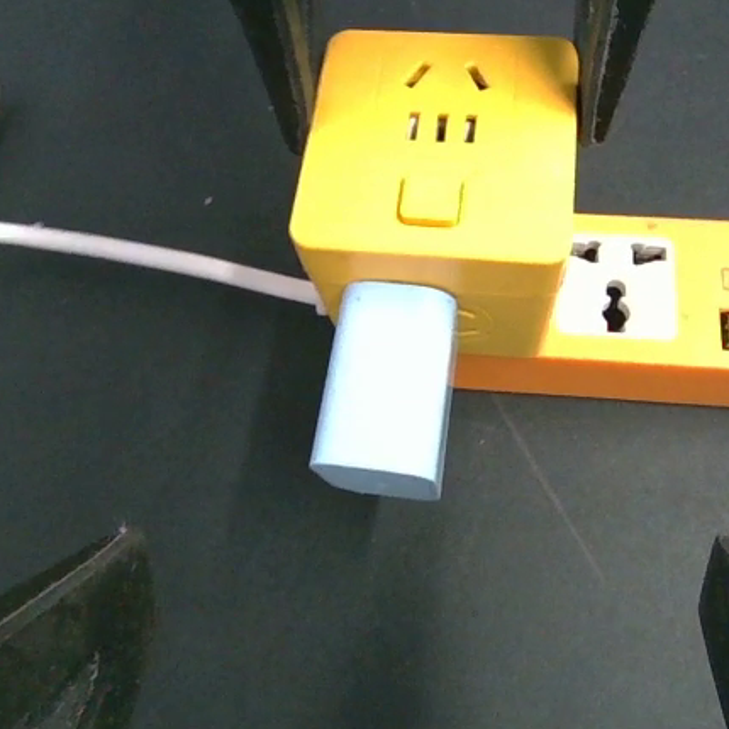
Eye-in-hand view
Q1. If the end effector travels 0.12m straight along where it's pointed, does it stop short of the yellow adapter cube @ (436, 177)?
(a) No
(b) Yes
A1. a

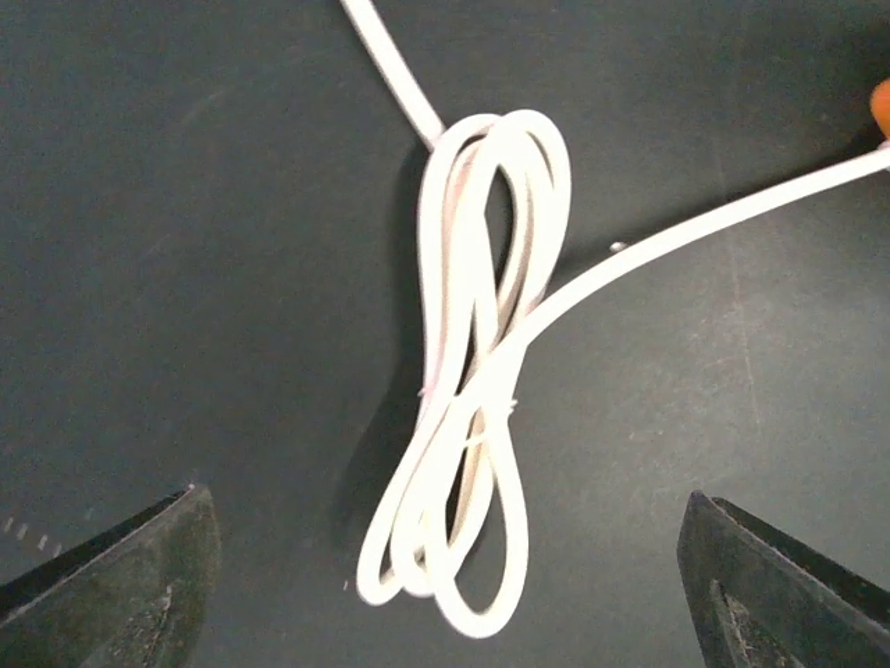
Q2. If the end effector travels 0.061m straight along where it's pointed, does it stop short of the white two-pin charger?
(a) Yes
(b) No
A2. a

